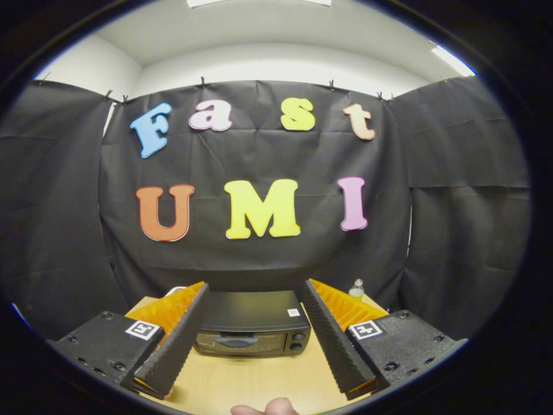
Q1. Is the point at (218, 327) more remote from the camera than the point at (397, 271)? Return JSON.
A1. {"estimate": false}

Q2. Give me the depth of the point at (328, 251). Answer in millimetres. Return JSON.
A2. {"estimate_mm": 876}

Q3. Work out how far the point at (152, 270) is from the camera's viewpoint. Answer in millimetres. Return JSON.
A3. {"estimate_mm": 720}

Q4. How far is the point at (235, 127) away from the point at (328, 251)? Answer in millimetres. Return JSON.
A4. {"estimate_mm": 862}

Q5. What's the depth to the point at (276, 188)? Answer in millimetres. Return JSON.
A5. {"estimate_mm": 882}

